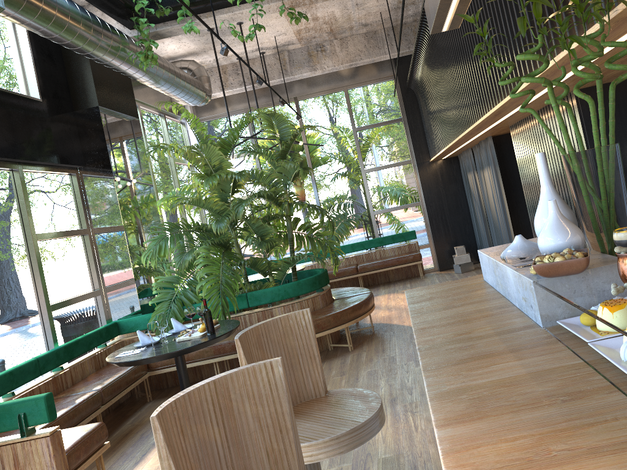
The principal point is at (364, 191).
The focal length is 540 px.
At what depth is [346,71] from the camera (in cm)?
1028

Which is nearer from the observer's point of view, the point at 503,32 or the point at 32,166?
the point at 503,32

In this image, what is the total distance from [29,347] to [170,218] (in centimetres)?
391

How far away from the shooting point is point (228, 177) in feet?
20.7

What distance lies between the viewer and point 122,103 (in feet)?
22.4

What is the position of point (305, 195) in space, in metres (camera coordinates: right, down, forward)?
(-1.15, 0.08, 10.39)

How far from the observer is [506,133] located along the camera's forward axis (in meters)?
6.86

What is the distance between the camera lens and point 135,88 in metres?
8.17

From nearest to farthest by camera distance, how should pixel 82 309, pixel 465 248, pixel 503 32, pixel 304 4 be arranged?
pixel 503 32 < pixel 82 309 < pixel 304 4 < pixel 465 248

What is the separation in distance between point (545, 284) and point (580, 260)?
0.12 metres

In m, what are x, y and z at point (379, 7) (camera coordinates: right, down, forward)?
(0.22, -2.85, 8.41)

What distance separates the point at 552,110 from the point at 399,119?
5911 mm

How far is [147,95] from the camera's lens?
856 centimetres

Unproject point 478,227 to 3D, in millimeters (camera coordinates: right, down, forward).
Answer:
(1922, 608, 9227)

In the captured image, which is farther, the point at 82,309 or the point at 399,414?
the point at 82,309

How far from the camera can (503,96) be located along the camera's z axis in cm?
392

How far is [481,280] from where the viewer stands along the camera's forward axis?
2.70 m

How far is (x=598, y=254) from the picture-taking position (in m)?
1.92

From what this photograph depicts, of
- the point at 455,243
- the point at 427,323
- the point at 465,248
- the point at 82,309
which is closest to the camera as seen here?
the point at 427,323

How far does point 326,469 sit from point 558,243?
234cm

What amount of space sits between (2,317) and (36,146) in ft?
5.59

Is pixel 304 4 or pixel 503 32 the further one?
pixel 304 4

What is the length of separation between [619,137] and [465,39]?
5.34 ft
